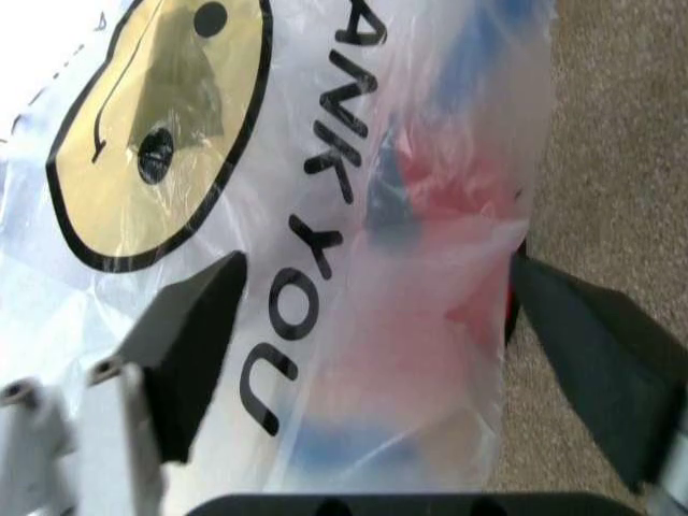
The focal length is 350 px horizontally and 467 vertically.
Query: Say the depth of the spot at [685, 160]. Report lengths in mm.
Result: 184 millimetres.
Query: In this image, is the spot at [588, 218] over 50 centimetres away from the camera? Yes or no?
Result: No.
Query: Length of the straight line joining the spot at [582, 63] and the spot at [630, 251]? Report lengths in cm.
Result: 11.2 centimetres.
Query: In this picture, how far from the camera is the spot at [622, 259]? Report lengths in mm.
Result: 203 millimetres.
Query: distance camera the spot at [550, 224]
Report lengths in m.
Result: 0.252 metres.
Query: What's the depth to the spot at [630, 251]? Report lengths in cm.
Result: 20.0 centimetres.
